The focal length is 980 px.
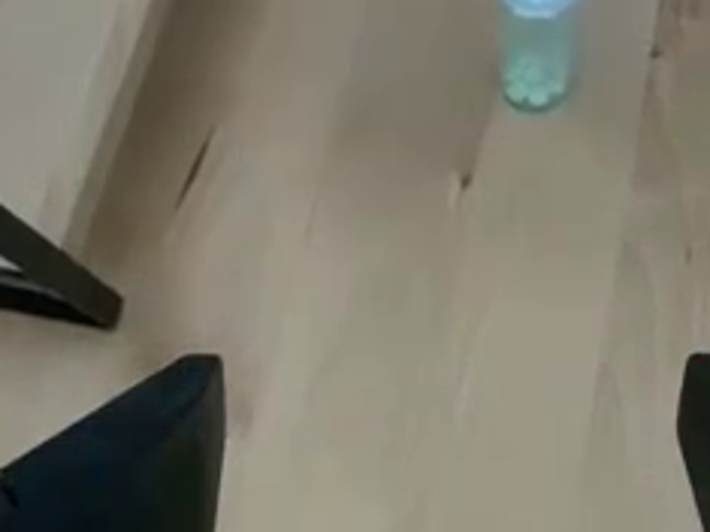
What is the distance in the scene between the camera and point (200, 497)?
9.6 centimetres

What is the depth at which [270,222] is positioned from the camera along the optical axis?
1.017 feet

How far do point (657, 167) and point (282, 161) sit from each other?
0.386ft

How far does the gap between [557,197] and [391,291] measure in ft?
0.192

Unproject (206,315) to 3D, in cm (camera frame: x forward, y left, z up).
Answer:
(30.2, 4.6, -1.5)

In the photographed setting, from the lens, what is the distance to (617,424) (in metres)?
0.272

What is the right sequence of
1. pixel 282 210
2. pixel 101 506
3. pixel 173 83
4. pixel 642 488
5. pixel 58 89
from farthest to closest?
pixel 173 83, pixel 282 210, pixel 58 89, pixel 642 488, pixel 101 506

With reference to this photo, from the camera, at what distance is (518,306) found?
11.36 inches

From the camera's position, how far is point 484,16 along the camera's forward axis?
32.7 cm

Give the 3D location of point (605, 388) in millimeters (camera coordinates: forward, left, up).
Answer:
(276, -71, -34)

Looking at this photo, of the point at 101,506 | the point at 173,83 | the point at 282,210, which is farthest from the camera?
the point at 173,83

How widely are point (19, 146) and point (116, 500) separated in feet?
0.747

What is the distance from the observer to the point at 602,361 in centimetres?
27.9

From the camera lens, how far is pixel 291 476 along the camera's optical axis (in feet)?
0.917

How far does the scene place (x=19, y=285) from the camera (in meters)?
0.271

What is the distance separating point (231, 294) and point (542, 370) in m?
0.097

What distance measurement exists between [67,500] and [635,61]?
279 millimetres

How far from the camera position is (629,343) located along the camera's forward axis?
0.280m

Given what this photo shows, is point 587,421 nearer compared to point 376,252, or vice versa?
point 587,421

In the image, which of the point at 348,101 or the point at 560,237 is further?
the point at 348,101

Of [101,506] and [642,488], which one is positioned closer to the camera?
[101,506]

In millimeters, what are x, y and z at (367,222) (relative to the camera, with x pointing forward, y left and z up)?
(305, -4, 14)

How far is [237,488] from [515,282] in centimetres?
10.1
